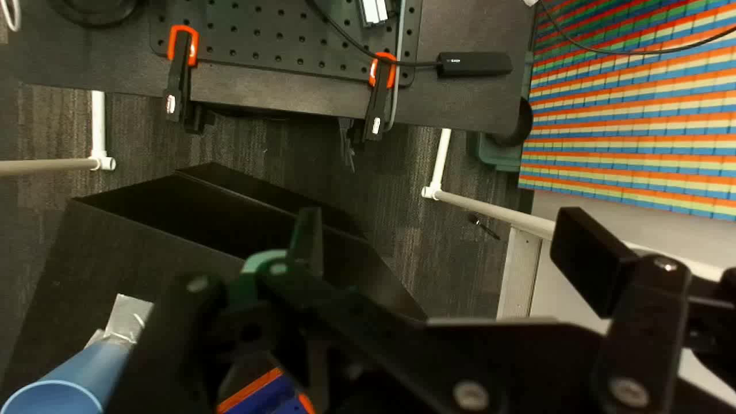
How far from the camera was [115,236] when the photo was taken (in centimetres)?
50.2

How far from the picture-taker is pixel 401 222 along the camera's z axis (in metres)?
1.503

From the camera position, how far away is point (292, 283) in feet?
0.343

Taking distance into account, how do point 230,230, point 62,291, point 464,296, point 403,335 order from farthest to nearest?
1. point 464,296
2. point 230,230
3. point 62,291
4. point 403,335

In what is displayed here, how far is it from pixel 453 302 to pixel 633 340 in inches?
61.14

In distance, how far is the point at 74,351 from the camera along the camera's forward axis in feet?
1.661

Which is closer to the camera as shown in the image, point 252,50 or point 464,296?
point 252,50

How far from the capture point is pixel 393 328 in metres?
0.083

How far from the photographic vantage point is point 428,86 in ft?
1.887

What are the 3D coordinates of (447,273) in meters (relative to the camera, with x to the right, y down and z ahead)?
(0.281, 0.240, 1.557)

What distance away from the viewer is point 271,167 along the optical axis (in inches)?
55.32

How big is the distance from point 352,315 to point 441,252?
4.872 feet

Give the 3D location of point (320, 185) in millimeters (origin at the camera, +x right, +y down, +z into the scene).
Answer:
(-171, -79, 1438)

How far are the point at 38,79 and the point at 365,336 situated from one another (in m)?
0.609

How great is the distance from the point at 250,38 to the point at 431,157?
104.5cm

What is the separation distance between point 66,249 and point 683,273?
584mm

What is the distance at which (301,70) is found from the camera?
528 millimetres

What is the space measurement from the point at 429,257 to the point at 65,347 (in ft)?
3.886

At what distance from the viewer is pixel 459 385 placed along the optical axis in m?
0.068

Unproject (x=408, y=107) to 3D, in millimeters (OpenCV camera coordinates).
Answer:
(51, -138, 576)

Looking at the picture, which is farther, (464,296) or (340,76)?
(464,296)

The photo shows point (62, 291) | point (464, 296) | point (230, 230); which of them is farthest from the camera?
point (464, 296)

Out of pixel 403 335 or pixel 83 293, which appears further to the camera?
pixel 83 293
